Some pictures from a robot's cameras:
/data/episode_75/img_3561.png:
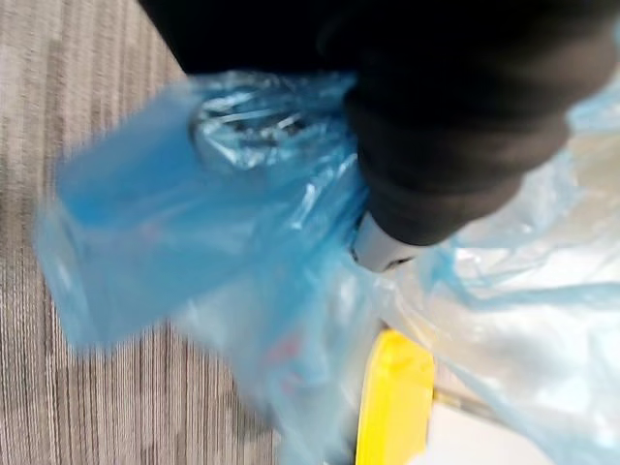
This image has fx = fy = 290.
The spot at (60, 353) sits 52 centimeters from the camera.
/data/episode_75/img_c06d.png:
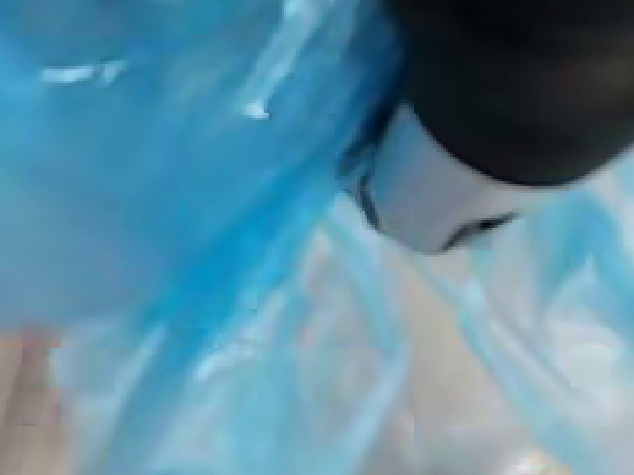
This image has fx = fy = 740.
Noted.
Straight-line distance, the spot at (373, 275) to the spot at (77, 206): 6 centimeters.
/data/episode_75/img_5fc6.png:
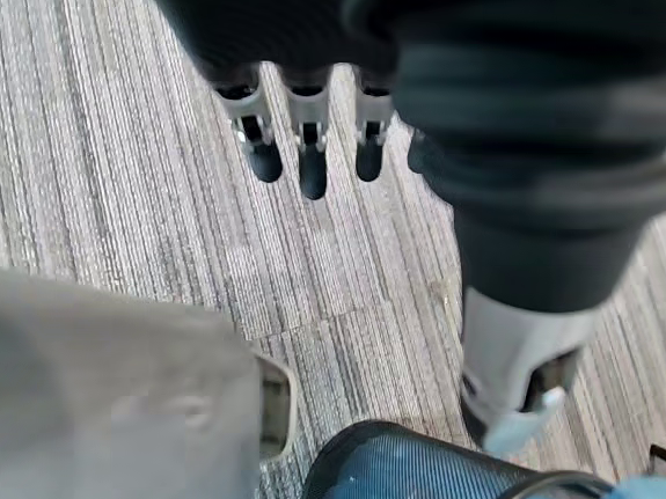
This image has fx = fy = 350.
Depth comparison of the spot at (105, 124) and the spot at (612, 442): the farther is the spot at (612, 442).
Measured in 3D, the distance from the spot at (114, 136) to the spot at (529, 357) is 44 centimeters.
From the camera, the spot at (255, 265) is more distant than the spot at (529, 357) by 34 centimeters.
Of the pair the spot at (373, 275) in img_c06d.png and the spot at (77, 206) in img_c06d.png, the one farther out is the spot at (373, 275) in img_c06d.png.
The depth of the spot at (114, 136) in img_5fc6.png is 38 centimeters.
